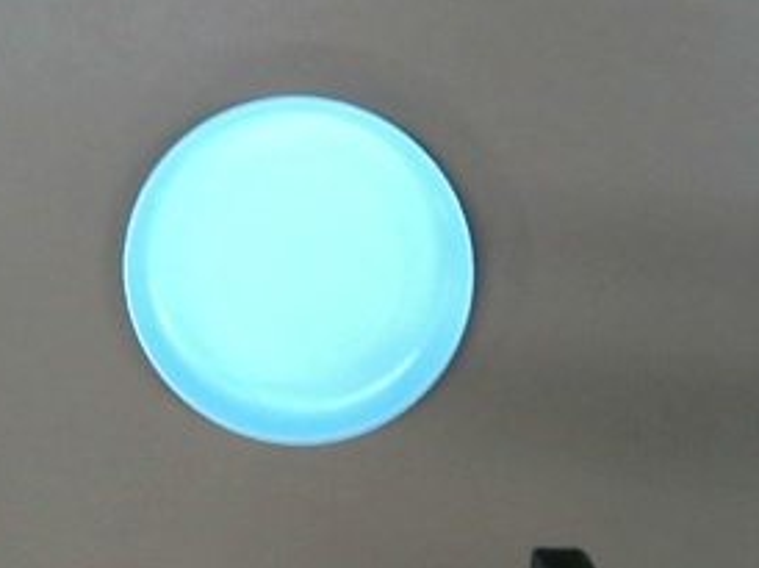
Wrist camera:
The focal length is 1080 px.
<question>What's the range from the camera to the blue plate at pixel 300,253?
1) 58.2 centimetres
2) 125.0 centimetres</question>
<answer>1</answer>
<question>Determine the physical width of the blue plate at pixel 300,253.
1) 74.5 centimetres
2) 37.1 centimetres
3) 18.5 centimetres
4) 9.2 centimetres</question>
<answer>3</answer>
